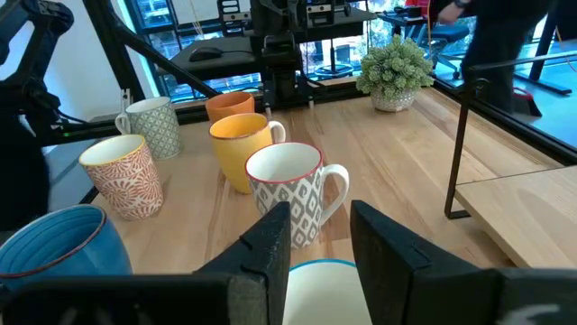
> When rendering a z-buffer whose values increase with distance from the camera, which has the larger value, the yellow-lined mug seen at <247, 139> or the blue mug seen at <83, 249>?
the yellow-lined mug
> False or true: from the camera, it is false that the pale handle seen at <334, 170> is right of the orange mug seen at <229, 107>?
false
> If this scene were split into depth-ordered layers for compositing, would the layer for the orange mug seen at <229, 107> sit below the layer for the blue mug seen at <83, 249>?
yes
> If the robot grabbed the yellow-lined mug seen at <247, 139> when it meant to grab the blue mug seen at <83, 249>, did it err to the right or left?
right
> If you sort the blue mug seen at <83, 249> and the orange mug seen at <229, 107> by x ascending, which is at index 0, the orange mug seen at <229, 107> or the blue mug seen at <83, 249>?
the blue mug
